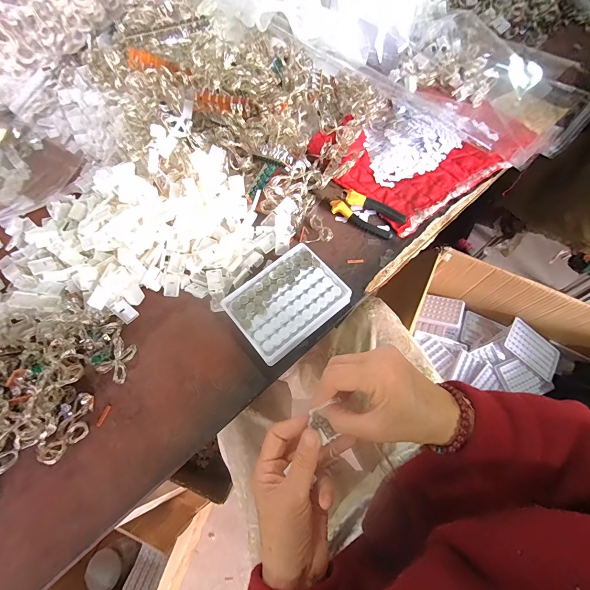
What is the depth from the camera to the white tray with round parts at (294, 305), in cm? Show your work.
Edge pixels: (244, 337), (331, 269)
True size parallel to the image plane ≈ 13.4 cm
Apparent size = √((331 − 244)² + (337 − 269)²) = 110 px
Focal length ≈ 310 px
Distance = focal length × true size ÷ apparent size = 310 × 13.4 ÷ 110 = 37.8 cm
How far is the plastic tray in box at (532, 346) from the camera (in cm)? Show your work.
Edge pixels: (509, 330), (556, 370)
True size parallel to the image plane ≈ 14.2 cm
Apparent size = √((556 − 509)² + (370 − 330)²) = 62 px
Distance = focal length × true size ÷ apparent size = 310 × 14.2 ÷ 62 = 71.0 cm
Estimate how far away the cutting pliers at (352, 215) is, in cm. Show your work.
Edge pixels: (314, 194), (393, 231)
True size parallel to the image plane ≈ 12.3 cm
Apparent size = √((393 − 314)² + (231 − 194)²) = 87 px
Distance = focal length × true size ÷ apparent size = 310 × 12.3 ÷ 87 = 43.8 cm
